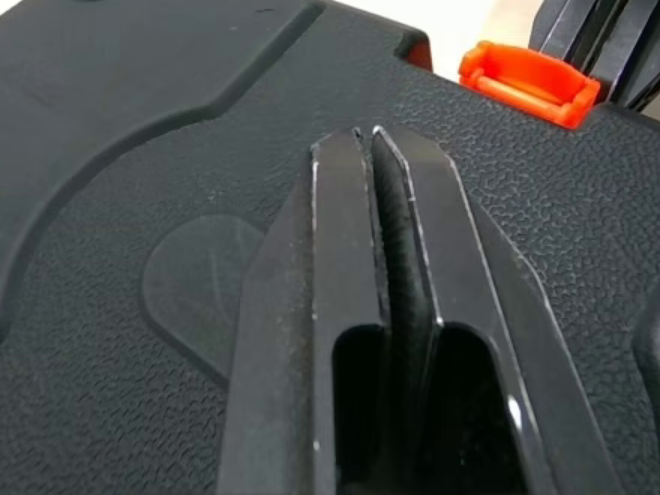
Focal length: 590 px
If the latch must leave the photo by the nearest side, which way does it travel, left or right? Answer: right
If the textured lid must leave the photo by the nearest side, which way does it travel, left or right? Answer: left
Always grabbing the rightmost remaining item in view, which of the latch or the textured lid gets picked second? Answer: the textured lid
